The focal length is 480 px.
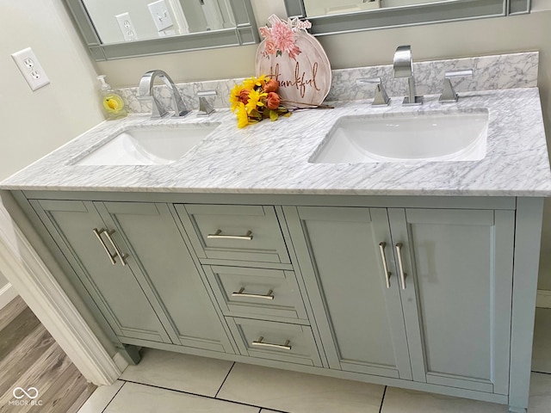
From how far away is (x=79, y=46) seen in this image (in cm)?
182

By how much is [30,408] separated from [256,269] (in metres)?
1.22

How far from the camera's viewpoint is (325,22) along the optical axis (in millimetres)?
1460

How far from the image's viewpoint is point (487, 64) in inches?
52.9

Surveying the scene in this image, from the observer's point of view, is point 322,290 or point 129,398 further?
point 129,398

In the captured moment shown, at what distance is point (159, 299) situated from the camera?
1674mm

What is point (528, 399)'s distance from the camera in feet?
4.42

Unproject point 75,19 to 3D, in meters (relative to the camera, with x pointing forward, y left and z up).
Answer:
(1.79, 0.75, 0.70)

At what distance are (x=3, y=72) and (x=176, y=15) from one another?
0.60 m

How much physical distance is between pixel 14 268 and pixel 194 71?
3.02 feet

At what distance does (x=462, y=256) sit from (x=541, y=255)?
64cm

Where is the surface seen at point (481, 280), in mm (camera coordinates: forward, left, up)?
(1142, -491, -177)

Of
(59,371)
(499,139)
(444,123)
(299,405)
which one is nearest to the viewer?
(499,139)

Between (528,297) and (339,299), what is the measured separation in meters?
0.48

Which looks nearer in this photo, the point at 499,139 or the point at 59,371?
the point at 499,139

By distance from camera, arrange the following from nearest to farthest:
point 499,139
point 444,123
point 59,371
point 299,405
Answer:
point 499,139 → point 444,123 → point 299,405 → point 59,371

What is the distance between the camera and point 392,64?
1467 millimetres

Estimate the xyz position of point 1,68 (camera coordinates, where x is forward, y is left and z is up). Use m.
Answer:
(1.56, 0.89, 0.45)

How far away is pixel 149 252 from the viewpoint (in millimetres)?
1548

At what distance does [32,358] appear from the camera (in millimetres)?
2162

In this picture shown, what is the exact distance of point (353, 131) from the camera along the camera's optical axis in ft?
4.78

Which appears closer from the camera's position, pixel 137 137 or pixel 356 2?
pixel 356 2

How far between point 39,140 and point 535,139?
1536mm
